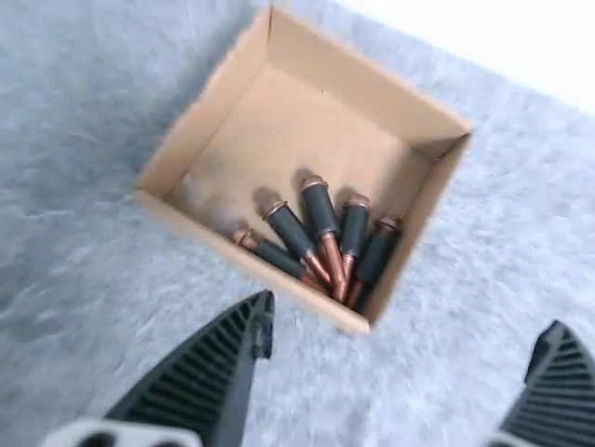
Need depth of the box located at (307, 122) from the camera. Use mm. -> 299mm
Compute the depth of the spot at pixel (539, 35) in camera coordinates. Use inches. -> 12.4in
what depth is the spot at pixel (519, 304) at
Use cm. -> 29.2cm
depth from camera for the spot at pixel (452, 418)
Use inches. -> 10.5in
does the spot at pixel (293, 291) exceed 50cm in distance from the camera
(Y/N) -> N
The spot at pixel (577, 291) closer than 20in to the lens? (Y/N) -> Y
